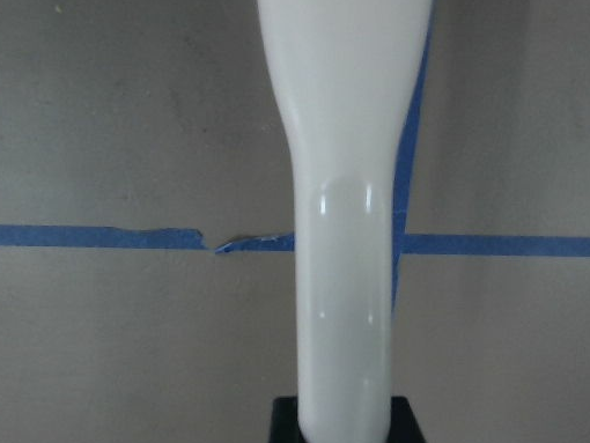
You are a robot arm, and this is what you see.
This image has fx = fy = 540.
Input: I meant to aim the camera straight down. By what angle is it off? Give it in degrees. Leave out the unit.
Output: 23
